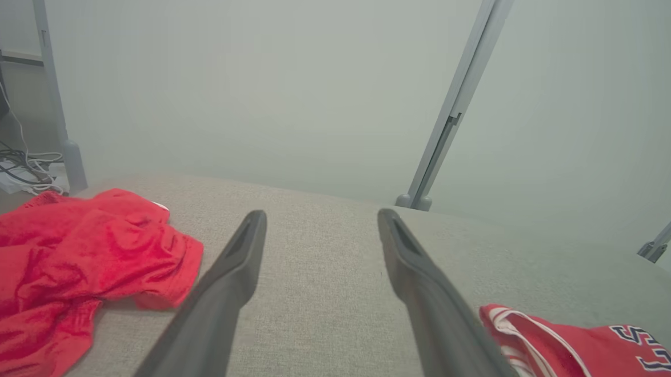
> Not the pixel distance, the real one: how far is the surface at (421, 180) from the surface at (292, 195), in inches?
20.8
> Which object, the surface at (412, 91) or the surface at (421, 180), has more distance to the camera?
surface at (421, 180)
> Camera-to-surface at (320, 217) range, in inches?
15.9
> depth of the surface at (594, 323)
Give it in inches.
12.4
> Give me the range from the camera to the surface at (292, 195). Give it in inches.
18.0
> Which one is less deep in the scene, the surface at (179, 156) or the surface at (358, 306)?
surface at (358, 306)
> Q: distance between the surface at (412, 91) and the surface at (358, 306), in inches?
24.3
